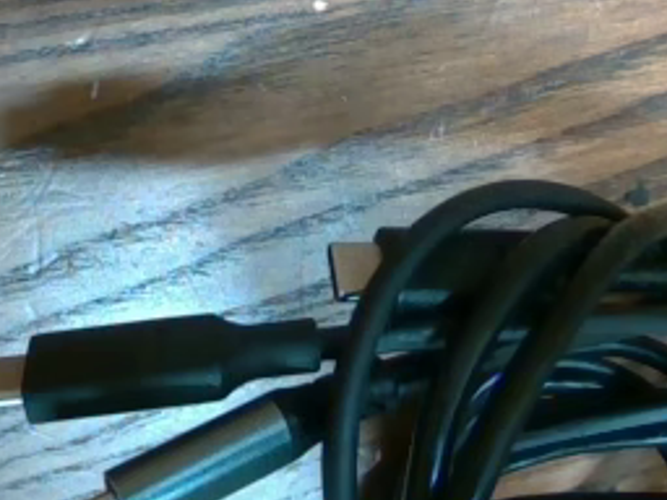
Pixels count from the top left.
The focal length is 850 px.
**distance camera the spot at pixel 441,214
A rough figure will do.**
Somewhere near 105mm.

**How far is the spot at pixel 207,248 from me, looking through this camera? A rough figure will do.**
130mm.

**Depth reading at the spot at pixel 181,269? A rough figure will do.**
Approximately 131mm.

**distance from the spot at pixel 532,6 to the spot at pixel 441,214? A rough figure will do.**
They're about 39mm apart.

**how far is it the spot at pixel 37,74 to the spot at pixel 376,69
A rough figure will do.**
It comes to 47mm.

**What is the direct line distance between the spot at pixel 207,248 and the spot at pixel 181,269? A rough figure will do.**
About 5mm.

